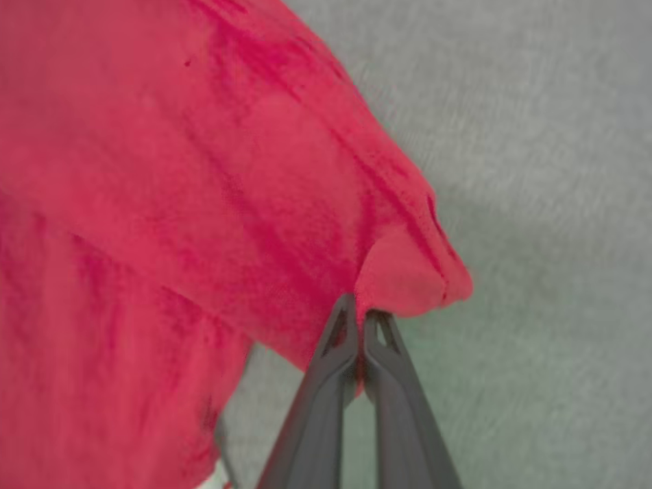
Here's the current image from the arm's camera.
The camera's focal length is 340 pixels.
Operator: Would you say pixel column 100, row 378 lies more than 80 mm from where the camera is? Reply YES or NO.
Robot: YES.
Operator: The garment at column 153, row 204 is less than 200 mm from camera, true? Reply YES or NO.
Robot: YES.
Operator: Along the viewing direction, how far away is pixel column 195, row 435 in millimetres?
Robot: 147
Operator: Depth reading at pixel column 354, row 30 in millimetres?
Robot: 161
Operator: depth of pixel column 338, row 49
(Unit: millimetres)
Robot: 161
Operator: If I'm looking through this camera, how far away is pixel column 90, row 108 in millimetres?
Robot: 153
